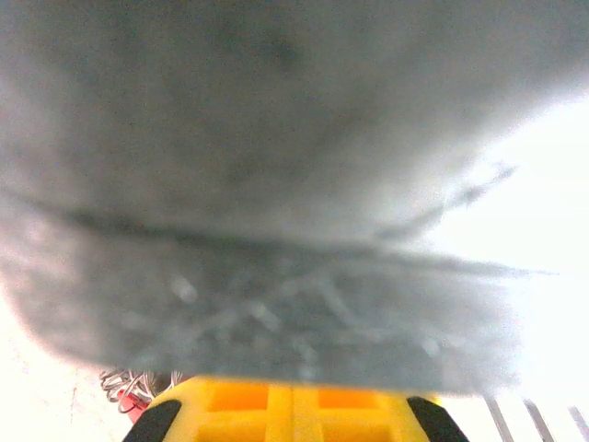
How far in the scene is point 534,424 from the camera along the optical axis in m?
0.255

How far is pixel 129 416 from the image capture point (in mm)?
232

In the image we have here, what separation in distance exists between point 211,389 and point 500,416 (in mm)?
273

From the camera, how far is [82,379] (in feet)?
0.802

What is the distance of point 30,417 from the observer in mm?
227

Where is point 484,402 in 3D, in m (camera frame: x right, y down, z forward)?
(0.143, 0.132, 0.262)

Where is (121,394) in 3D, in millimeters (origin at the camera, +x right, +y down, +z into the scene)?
(-112, 115, 239)

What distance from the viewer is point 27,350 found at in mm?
254

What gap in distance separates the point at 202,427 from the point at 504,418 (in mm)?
280

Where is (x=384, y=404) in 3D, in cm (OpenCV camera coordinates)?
(1.6, 3.1, 6.2)

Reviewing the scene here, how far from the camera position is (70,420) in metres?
0.228

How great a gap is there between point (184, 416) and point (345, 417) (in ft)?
0.086

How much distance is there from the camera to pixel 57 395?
237mm

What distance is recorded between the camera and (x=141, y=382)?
0.787 ft

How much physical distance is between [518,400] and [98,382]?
30.2 cm

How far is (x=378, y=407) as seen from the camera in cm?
6.1
